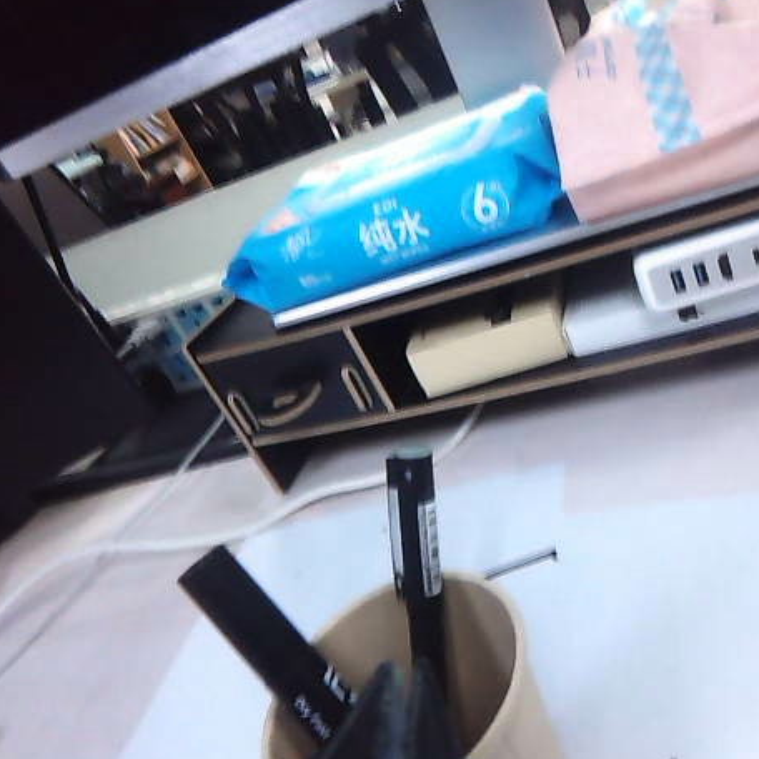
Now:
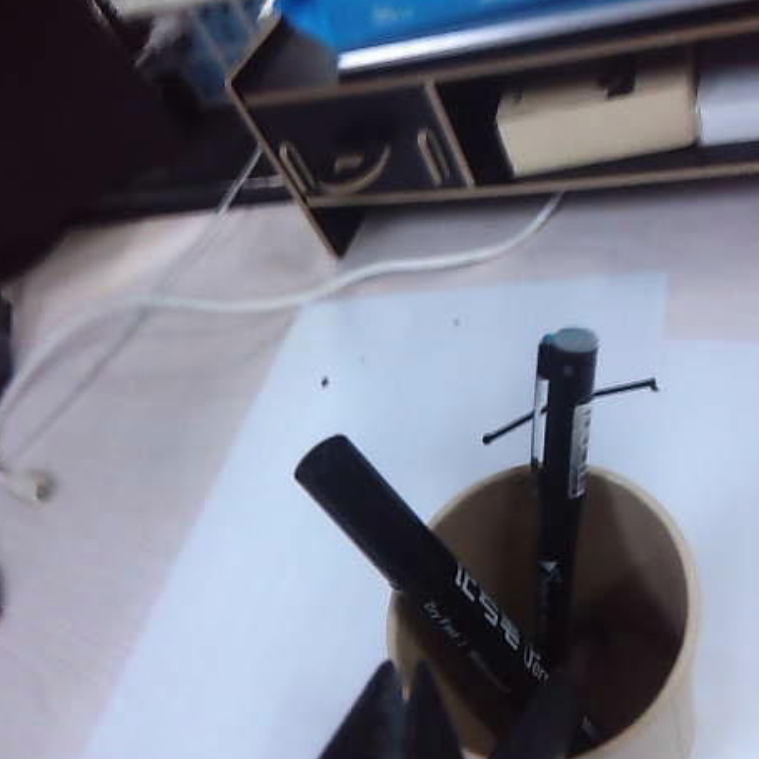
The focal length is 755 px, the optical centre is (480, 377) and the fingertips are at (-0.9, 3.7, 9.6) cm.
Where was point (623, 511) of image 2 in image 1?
[483, 614]
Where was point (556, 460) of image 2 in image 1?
[411, 564]
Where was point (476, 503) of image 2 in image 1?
[352, 624]
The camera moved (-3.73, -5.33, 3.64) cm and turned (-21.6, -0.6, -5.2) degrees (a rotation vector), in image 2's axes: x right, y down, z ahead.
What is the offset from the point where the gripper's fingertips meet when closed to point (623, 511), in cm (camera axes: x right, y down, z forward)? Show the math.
Match in image 1: (483, 614)
Lens distortion: small
Corrected for the turn = (483, 614) rotated by (21.6, 0.6, 5.2) degrees = (483, 322)
Disparity in y = 322 - 511 = -189 px
Pixels from centre = 322 - 377 = -55 px
Depth = (focal length × move down - pixels from centre × move ahead) / disparity = (755 × (-5.33) - (-55) × 3.64) / (-189) = (-4024.15 - (-200.2)) / (-189) = -3823.95 / (-189) = 20.2 cm
Right of the camera = (x - centre x) × depth / focal length = (623 - 480) × 20.2 / 755 = 3.8 cm
Down from the camera = (y - centre y) × depth / focal length = (511 - 377) × 20.2 / 755 = 3.6 cm
Offset = (right, down, depth) - fingertips = (3.8, 3.6, 20.2) - (-0.9, 3.7, 9.6) = (4.7, -0.1, 10.6) cm
Between the fingers? no
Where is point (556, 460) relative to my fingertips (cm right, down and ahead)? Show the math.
Match in image 1: (411, 564)
Lens distortion: small
Corrected for the turn = (411, 564) rotated by (21.6, 0.6, 5.2) degrees = (417, 269)
Disparity in y = 269 - 460 = -191 px
Pixels from centre = 269 - 377 = -108 px
Depth = (focal length × move down - pixels from centre × move ahead) / disparity = (755 × (-5.33) - (-108) × 3.64) / (-191) = (-4024.15 - (-393.12)) / (-191) = -3631.03 / (-191) = 19.0 cm
Right of the camera = (x - centre x) × depth / focal length = (556 - 480) × 19.0 / 755 = 1.9 cm
Down from the camera = (y - centre y) × depth / focal length = (460 - 377) × 19.0 / 755 = 2.1 cm
Offset = (right, down, depth) - fingertips = (1.9, 2.1, 19.0) - (-0.9, 3.7, 9.6) = (2.8, -1.6, 9.4) cm
Between the fingers? no
